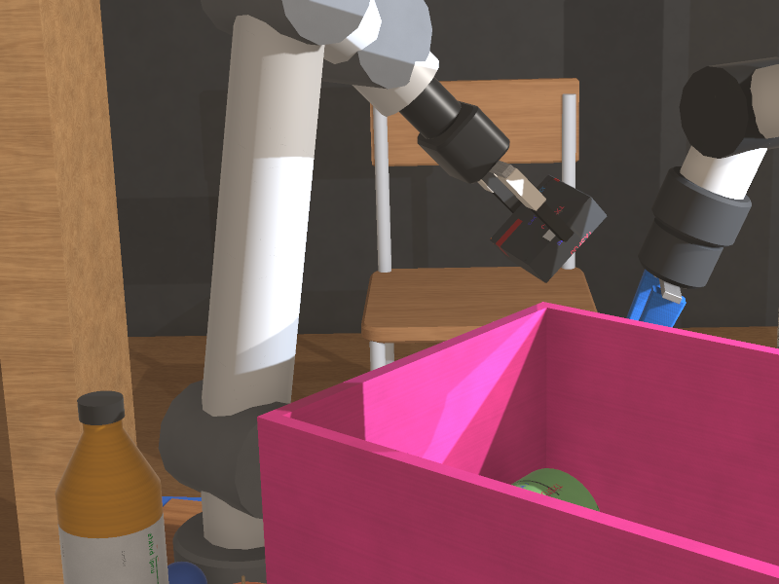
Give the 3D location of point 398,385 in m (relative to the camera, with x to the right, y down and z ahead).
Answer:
(0.006, 0.062, 0.953)

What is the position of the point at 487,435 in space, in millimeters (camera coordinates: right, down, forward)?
(71, 104, 1040)

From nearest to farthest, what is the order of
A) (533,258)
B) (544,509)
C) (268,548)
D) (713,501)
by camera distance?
(544,509) → (268,548) → (713,501) → (533,258)

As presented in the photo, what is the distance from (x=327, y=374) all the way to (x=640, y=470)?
2740 millimetres

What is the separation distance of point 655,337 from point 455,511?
294 millimetres

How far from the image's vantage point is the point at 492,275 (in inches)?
115.31

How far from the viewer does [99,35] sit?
97.59 inches

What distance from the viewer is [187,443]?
1103 mm

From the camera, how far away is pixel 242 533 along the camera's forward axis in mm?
1109

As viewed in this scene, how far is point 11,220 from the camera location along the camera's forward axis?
2.318 m

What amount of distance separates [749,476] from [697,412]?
5.6cm

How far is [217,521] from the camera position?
111.3 cm

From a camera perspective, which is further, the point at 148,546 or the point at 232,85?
the point at 232,85

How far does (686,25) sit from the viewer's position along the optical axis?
3.826m

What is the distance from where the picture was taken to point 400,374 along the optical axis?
0.952 m

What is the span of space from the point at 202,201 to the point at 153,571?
3.105 metres

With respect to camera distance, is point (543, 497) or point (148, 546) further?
point (148, 546)

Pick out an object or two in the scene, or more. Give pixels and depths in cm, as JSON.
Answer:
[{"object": "bottle", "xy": [110, 503], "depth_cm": 92.9}]
